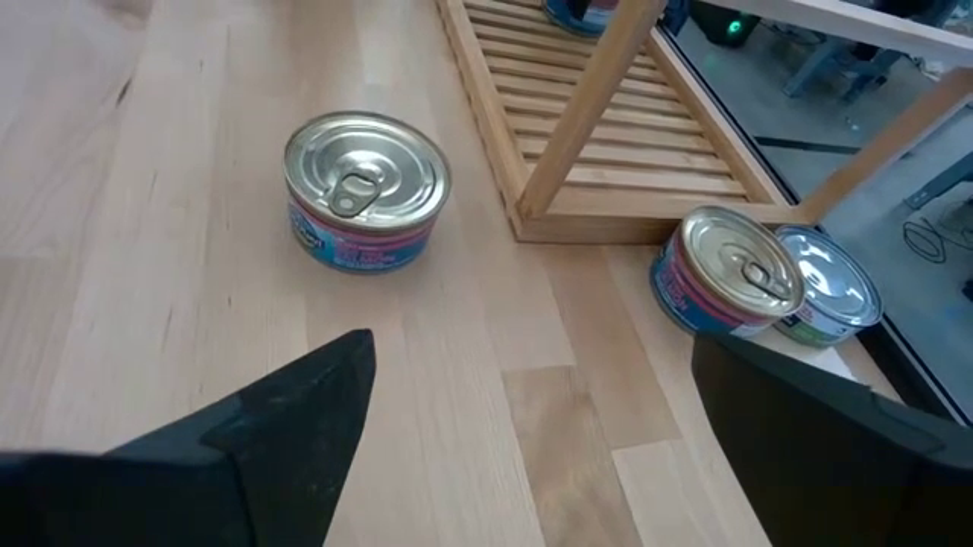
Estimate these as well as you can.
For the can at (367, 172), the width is 0.079 m.
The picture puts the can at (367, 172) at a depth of 0.253 m.
